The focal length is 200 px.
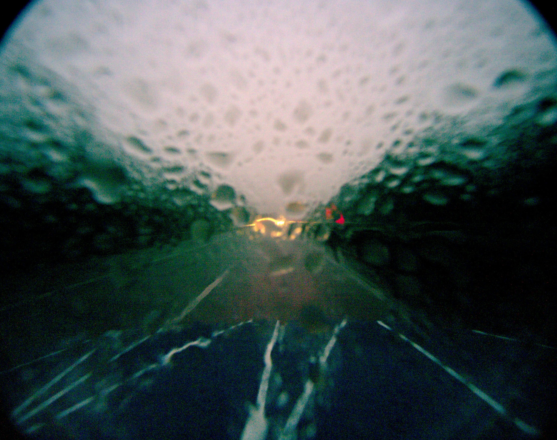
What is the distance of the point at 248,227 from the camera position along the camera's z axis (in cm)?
5633

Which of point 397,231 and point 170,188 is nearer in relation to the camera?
point 397,231

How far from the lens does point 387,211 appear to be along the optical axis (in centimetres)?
6345

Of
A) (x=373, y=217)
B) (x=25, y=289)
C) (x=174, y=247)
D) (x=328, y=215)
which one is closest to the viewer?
(x=25, y=289)

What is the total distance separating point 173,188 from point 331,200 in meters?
60.7

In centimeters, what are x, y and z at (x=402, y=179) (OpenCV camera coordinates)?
(3454, -1206, 5484)

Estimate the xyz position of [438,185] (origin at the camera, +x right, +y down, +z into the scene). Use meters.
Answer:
(31.86, -7.31, 39.11)

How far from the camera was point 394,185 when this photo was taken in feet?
196

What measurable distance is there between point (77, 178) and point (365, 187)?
267 ft

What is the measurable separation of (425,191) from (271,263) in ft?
155

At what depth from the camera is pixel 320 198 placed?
76801 millimetres

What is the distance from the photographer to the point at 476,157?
32.2 m

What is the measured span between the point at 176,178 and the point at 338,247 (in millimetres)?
78170

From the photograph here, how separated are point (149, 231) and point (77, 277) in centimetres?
3018

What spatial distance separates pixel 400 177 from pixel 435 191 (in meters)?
13.9

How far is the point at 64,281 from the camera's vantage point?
6.23 m

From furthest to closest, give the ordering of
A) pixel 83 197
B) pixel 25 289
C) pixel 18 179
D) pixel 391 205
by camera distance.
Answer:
pixel 391 205
pixel 18 179
pixel 83 197
pixel 25 289

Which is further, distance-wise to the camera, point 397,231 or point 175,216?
point 175,216

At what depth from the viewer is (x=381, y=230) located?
24.5ft

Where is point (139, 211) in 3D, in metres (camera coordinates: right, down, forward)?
(-31.65, -2.50, 44.15)

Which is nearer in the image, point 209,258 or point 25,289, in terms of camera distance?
point 25,289

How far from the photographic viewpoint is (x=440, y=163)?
4075 cm

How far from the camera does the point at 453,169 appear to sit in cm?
3991
